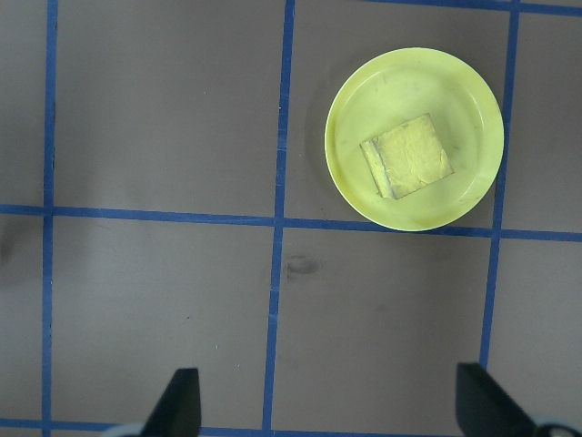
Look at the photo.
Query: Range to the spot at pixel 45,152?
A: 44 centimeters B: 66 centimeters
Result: A
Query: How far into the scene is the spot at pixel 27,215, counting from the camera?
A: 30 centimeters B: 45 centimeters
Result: B
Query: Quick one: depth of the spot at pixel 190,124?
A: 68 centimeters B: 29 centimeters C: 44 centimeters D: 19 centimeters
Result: C
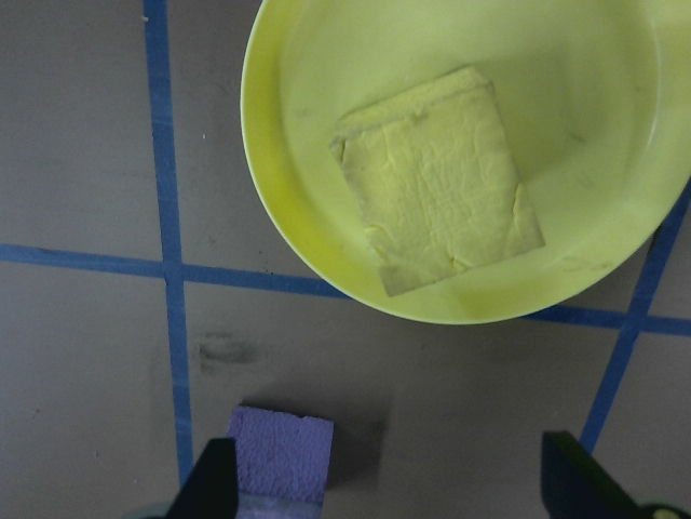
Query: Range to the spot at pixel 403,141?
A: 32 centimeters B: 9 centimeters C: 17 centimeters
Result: C
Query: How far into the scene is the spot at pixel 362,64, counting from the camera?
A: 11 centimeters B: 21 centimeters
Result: B
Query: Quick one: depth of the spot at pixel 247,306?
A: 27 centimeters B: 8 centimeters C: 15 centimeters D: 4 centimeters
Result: A
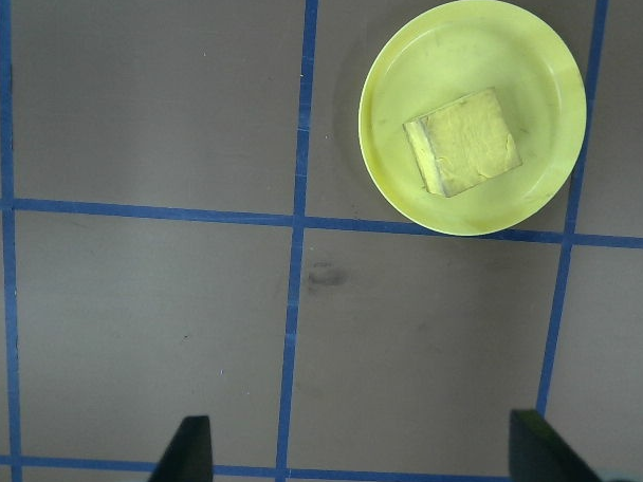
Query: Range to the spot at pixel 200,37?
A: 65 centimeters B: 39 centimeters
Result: B
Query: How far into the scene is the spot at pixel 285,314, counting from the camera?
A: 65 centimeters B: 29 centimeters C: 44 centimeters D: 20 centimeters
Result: C
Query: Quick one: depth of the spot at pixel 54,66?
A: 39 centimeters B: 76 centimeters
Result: A
